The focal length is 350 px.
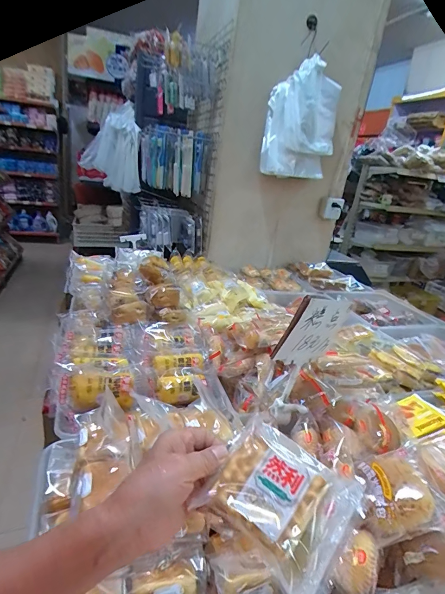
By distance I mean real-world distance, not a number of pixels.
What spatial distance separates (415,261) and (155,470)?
2037 mm

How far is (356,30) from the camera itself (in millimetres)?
748

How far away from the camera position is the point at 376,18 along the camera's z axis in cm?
74.6

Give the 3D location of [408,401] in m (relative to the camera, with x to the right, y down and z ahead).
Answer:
(0.353, 0.197, 0.667)

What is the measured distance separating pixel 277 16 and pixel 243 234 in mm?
624

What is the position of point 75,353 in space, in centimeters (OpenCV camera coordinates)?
(-25.2, 9.7, 60.3)

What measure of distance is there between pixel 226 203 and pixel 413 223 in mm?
1264

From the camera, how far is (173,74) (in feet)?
2.124

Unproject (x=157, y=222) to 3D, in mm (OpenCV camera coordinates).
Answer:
(-208, -239, 1125)

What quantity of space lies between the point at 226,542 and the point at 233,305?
21.69 inches

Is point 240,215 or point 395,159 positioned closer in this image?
point 240,215

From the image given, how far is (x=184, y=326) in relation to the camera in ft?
2.476

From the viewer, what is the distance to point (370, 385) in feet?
2.168

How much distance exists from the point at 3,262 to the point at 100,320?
1.195m

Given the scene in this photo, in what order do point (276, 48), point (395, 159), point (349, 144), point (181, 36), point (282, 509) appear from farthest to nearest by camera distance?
point (395, 159) → point (349, 144) → point (276, 48) → point (181, 36) → point (282, 509)

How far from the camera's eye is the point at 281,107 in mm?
820

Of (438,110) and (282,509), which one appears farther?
(438,110)

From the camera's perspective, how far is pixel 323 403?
58.5 centimetres

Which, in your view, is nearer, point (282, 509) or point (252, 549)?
point (282, 509)

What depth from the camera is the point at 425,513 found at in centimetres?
38.5

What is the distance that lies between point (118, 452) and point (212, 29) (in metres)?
0.724

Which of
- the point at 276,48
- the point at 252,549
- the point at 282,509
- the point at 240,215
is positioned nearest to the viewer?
the point at 282,509

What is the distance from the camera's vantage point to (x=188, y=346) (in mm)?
687
